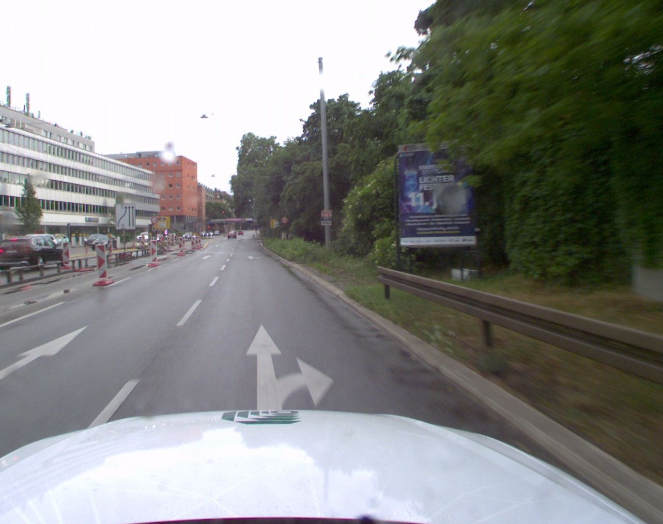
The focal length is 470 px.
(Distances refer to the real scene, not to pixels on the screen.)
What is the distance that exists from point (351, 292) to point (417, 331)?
166 inches

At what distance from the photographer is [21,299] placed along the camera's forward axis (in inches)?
413

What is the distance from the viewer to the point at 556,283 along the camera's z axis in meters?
10.8

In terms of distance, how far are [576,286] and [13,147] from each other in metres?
81.2

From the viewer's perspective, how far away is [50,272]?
18215 millimetres

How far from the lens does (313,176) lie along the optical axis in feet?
100

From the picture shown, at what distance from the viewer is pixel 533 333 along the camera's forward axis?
4.60m

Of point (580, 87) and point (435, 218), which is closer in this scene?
point (580, 87)

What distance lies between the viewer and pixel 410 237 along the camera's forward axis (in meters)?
12.5

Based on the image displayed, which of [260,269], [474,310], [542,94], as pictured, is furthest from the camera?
[260,269]

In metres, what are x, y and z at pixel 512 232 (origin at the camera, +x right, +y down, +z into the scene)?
(4.16, -0.74, 12.11)

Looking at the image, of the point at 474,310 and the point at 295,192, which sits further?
the point at 295,192

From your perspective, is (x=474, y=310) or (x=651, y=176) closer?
(x=474, y=310)

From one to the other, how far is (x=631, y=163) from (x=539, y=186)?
3450 mm

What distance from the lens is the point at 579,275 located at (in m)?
10.5

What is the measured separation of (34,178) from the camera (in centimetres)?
6654

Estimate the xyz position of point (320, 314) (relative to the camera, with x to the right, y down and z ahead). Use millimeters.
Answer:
(-288, 950, 8829)

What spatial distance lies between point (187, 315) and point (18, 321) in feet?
9.64

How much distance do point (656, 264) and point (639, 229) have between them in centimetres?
53

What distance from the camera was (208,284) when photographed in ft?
44.6

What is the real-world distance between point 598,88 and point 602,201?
15.0ft

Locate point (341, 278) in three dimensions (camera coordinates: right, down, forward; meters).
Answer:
(0.16, 0.49, 14.88)

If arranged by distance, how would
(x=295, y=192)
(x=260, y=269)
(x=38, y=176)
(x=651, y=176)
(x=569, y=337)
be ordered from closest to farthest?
(x=569, y=337) → (x=651, y=176) → (x=260, y=269) → (x=295, y=192) → (x=38, y=176)
